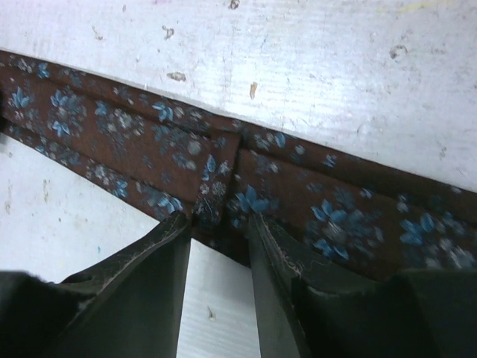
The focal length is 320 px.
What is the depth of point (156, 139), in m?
0.17
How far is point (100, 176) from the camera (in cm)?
18.3
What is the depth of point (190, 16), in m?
0.16
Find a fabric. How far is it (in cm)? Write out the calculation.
Pixel: (175, 156)
Edge pixels: (199, 239), (236, 119)
Apparent size = sqrt((236 - 199)^2 + (239 - 119)^2) = 126 px
Real size: about 6.1 cm
Depth = focal length * real size / apparent size = 320 * 6.1 / 126 = 15.5 cm
